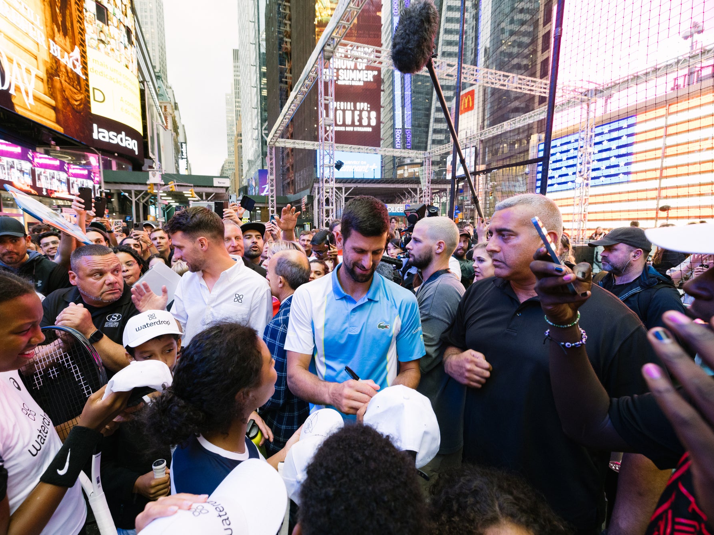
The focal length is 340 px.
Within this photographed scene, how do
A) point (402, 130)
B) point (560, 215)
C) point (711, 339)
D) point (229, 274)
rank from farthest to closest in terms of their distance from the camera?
point (402, 130) > point (229, 274) > point (560, 215) > point (711, 339)

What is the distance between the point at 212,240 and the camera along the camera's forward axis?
3095mm

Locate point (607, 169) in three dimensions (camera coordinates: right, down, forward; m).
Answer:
(13.45, -5.28, 19.33)

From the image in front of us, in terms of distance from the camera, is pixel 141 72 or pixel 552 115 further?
pixel 141 72

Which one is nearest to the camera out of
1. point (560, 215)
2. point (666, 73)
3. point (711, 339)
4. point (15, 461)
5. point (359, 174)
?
point (711, 339)

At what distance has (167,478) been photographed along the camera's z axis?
173cm

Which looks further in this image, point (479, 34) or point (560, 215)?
point (479, 34)

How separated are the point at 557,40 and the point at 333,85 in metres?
14.3

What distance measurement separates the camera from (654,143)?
18.1 metres

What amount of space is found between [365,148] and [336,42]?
12577 mm

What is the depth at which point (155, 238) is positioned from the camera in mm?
6501

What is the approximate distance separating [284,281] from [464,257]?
19.9 ft

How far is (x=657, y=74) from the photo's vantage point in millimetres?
7891

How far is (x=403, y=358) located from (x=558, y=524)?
1046 mm

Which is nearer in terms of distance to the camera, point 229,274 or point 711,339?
point 711,339

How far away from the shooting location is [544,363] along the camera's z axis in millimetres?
1741

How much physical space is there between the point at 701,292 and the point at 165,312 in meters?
2.51

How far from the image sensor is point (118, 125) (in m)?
27.3

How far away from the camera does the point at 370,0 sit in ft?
45.5

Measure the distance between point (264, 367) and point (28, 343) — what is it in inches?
37.8

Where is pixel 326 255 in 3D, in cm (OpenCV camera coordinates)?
(-52, -20, 578)

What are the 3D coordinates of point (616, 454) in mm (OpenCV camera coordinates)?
(2001, 1448, 2773)

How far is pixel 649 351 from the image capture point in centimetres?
163
